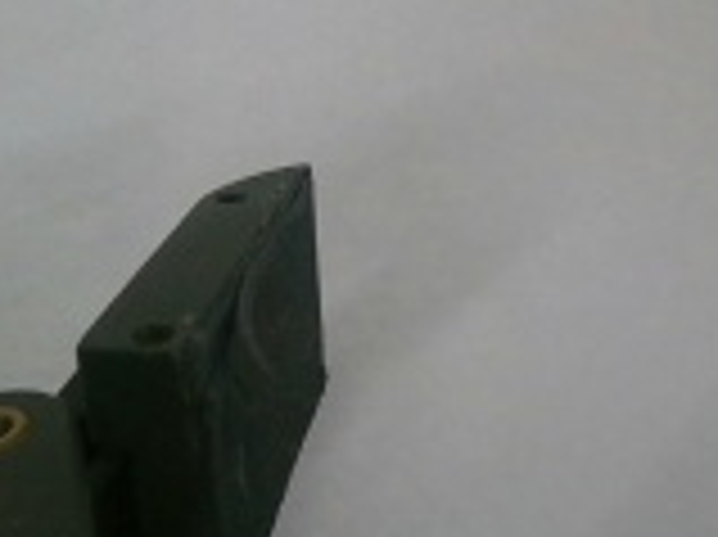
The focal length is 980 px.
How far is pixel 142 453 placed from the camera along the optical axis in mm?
72

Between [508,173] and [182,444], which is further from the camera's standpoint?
[508,173]

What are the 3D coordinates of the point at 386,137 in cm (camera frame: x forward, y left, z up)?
(15.6, -0.5, 2.1)

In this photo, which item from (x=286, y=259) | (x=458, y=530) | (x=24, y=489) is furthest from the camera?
(x=458, y=530)

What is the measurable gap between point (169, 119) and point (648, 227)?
0.266 ft

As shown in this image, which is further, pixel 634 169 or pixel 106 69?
pixel 634 169

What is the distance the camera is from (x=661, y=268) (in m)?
0.164

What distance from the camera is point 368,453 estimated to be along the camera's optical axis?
0.458 feet

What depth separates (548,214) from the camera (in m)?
0.161

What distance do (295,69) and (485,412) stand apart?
0.061 metres

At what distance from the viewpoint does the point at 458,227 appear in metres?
0.155

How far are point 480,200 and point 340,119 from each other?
26 mm

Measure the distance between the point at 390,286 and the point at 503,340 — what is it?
0.020 m

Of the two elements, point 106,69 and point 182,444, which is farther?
point 106,69

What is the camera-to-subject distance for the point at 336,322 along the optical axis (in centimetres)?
14.4

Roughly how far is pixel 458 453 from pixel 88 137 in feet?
0.226

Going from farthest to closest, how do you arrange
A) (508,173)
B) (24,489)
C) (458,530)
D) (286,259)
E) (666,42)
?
(666,42), (508,173), (458,530), (286,259), (24,489)

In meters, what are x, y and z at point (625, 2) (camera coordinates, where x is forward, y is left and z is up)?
(0.181, -0.051, 0.051)

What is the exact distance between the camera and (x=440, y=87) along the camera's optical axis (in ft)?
0.533

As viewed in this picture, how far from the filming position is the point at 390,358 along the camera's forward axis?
145 mm

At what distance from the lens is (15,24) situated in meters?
0.145

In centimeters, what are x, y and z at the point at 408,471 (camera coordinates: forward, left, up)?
(14.0, -0.8, -2.9)
